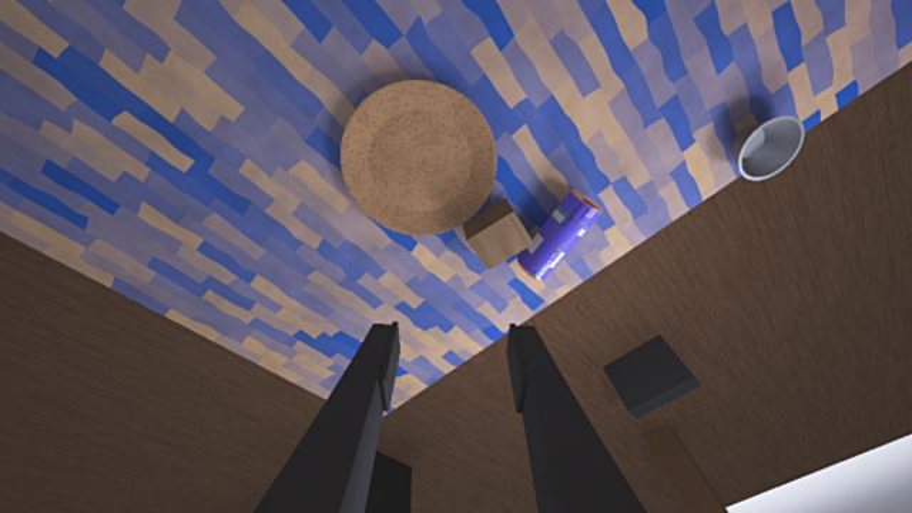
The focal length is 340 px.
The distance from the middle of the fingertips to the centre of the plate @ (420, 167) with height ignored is 1.4 in.
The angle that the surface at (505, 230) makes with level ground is 0°.
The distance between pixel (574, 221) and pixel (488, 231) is 4.7 in.
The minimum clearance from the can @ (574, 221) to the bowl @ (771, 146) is 7.1 in.
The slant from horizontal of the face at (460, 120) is 19°.
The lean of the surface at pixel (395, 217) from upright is 69°.
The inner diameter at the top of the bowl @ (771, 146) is 3.0 in.
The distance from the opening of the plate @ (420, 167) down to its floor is 0.5 in.
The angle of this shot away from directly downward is 31°.
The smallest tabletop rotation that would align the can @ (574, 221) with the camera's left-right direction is 58°.
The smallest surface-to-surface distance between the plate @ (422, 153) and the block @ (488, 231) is 0.4 in.
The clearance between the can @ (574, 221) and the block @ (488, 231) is 0.4 in.
